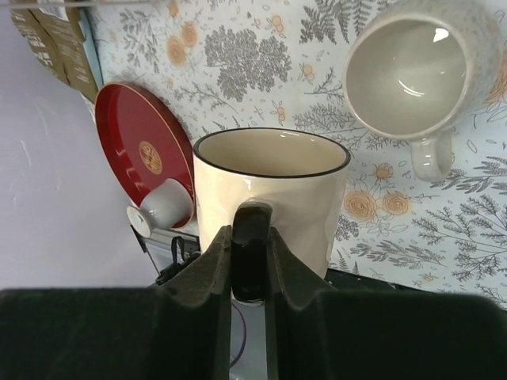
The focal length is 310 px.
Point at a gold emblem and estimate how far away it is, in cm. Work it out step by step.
Position in the image: (150, 157)
Edges: (140, 143), (160, 172)
Size in the image = √((160 − 140)² + (172 − 143)²) = 35 px
True size ≈ 7.0 cm
Distance = focal length × true size / size in the image = 310 × 7.0 / 35 = 62.0 cm
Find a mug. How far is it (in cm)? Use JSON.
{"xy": [423, 63], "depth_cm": 25.8}
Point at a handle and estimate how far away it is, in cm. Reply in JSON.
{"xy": [432, 152], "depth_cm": 21.5}
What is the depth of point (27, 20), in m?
0.535
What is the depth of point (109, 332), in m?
0.031
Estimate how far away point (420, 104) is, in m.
0.273
